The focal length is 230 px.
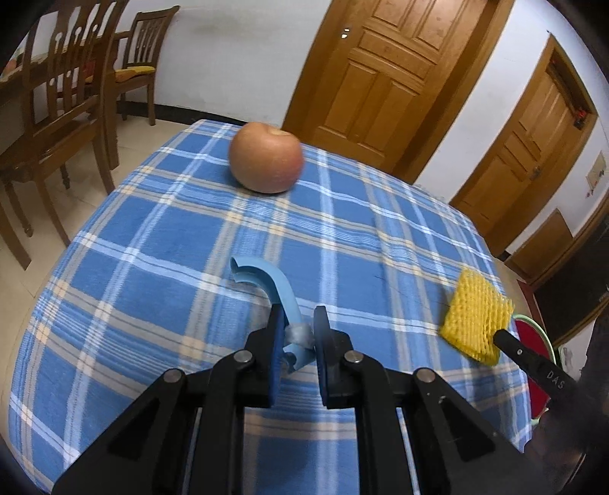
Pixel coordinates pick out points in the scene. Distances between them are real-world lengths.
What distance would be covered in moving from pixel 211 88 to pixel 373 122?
112.6 centimetres

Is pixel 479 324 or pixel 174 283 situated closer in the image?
pixel 174 283

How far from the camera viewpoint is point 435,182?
142.2cm

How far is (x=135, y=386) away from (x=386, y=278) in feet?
0.696

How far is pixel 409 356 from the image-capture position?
159 mm

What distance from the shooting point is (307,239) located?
8.02 inches

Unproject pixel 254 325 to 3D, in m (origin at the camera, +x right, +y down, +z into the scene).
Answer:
(-0.030, 0.046, 0.141)

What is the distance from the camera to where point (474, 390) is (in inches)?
5.97

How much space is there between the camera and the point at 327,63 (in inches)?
45.60

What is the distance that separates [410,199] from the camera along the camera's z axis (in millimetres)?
333

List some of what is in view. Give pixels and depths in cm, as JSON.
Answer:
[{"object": "curved light-blue plastic strip", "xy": [267, 278], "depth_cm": 13.2}, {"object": "apple", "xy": [267, 156], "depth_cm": 18.7}, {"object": "blue plaid tablecloth", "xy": [152, 236], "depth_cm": 15.3}]

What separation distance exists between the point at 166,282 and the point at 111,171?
1.298 m

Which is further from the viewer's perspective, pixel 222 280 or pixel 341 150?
pixel 341 150

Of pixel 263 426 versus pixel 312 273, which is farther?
pixel 312 273

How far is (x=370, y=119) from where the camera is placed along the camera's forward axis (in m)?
1.406

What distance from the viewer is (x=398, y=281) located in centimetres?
20.8

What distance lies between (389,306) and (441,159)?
1552 millimetres

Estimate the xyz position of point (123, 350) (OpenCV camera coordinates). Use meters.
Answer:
(-0.105, 0.057, 0.098)
